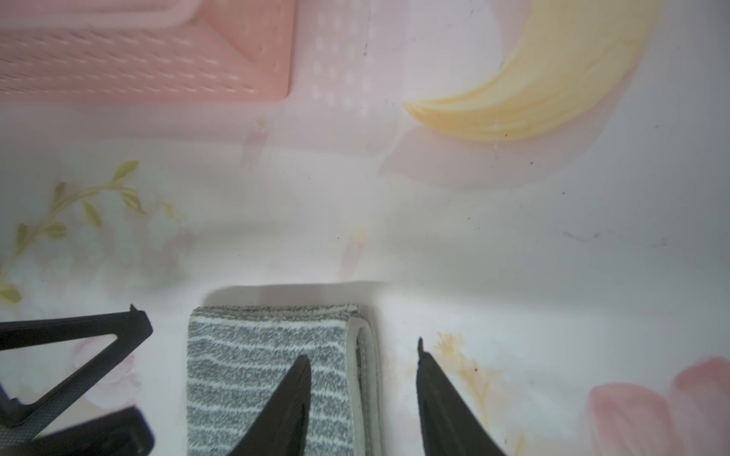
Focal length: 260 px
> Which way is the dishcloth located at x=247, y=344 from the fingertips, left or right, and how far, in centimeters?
left 7.5
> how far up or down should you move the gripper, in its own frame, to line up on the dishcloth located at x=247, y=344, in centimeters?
down 5.2
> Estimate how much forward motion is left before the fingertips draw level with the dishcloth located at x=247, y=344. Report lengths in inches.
2.1
